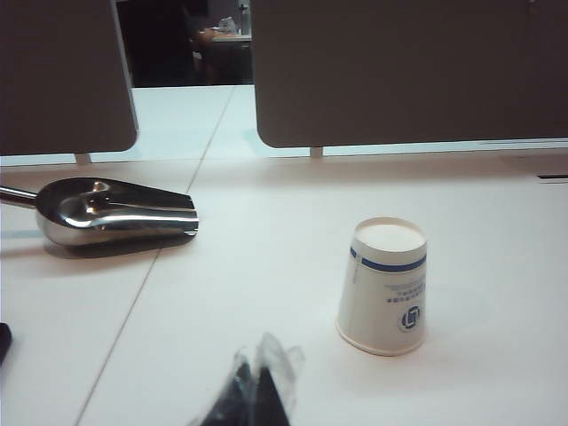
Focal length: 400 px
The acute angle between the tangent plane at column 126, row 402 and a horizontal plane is 0 degrees.
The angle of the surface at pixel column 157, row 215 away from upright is 78 degrees.
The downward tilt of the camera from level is 27 degrees.
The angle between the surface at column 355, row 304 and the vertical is 6 degrees.
